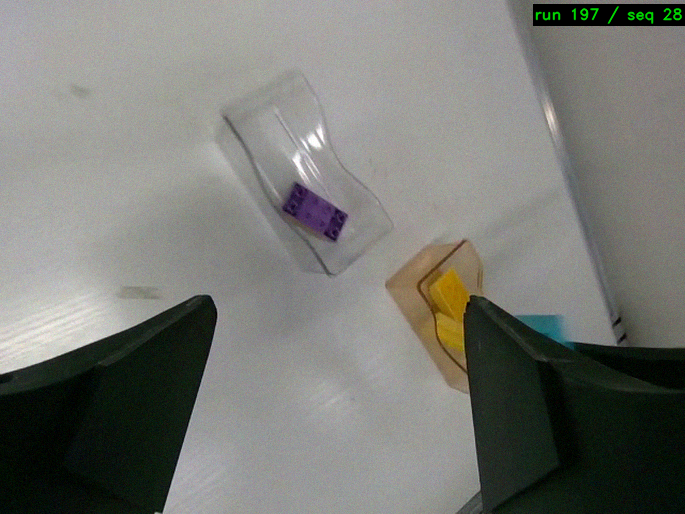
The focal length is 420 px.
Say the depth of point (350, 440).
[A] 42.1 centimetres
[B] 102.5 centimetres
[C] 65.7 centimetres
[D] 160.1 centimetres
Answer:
A
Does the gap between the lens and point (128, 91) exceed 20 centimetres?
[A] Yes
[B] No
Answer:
A
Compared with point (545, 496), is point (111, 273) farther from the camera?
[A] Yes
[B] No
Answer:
A
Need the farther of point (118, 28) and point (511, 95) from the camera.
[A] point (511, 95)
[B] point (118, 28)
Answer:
A
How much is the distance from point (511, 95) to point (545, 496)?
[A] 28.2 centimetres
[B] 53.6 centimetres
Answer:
B
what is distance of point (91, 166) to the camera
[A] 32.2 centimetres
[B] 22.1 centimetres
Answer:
A
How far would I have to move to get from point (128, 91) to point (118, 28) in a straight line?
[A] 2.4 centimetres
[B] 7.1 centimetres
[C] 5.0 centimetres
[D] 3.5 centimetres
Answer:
C
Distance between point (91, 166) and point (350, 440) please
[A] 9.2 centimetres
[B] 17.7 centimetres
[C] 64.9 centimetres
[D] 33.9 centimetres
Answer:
D
